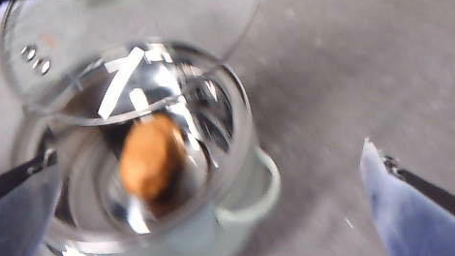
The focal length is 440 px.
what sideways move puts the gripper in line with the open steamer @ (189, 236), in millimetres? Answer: The arm's lateral step to align the jaws with the open steamer @ (189, 236) is 21 mm left.
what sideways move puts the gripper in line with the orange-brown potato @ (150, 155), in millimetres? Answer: The arm's lateral step to align the jaws with the orange-brown potato @ (150, 155) is 63 mm left.
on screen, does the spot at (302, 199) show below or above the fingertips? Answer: In the photo, the spot at (302, 199) is below the fingertips.
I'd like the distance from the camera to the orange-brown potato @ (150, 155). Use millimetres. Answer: The camera sees the orange-brown potato @ (150, 155) at a depth of 435 mm.
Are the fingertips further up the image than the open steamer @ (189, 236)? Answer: Yes.
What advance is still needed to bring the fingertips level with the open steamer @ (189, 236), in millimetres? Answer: The open steamer @ (189, 236) lies ahead of the gripper tips, along the gripper axis, by 180 mm.
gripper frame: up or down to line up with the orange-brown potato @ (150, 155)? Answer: In gripper coordinates, pointing straight at the orange-brown potato @ (150, 155) requires the gripper to move down.
